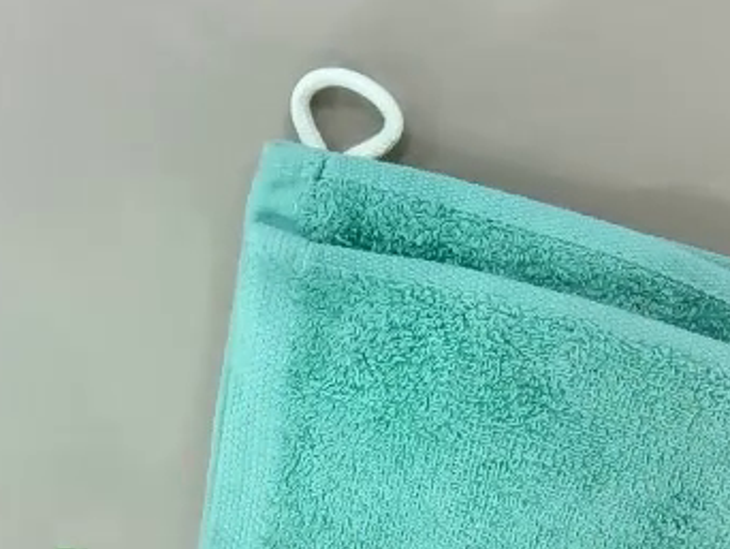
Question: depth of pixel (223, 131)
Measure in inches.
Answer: ~8.2 inches

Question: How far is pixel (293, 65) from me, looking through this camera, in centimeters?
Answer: ~19.9 centimeters

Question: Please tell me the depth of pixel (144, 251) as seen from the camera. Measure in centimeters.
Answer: ~22.4 centimeters

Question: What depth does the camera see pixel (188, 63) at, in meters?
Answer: ~0.205 meters

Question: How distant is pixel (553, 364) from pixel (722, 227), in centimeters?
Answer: ~5.8 centimeters

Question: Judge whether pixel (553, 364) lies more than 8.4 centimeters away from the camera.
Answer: Yes

